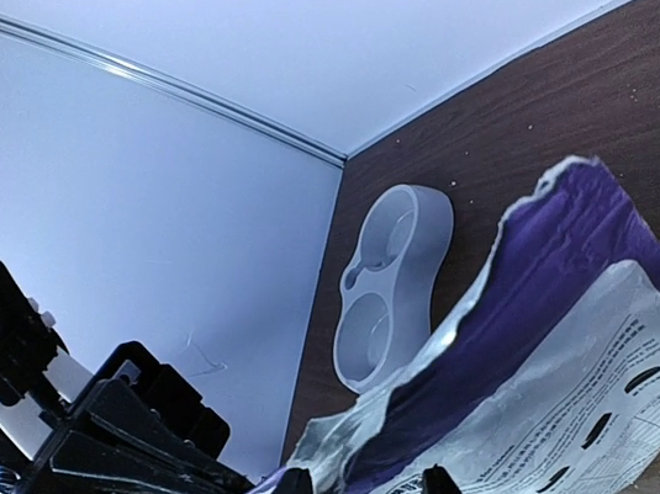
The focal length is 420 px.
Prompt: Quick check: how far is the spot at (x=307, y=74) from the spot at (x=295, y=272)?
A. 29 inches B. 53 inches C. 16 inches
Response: C

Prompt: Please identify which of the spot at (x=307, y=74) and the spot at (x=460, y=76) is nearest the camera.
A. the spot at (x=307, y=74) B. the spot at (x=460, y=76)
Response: B

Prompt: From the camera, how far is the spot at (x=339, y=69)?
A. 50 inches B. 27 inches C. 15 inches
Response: B

